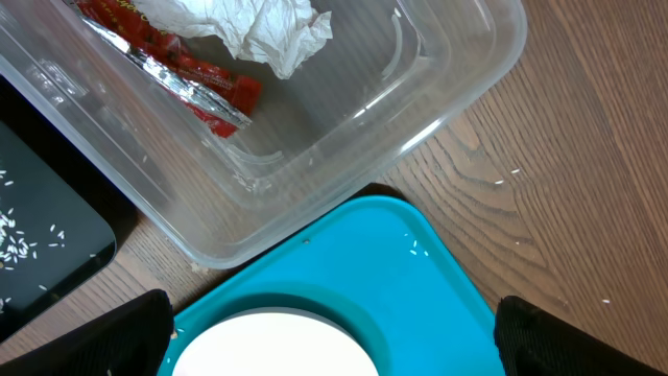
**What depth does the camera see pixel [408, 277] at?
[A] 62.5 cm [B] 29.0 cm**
B

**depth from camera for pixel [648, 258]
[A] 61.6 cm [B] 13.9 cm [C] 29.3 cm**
C

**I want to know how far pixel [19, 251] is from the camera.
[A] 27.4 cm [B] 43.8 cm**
A

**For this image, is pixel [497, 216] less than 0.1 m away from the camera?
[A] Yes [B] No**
B

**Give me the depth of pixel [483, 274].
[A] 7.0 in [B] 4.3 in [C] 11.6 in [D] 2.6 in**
C

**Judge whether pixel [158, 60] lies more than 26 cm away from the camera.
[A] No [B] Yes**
A

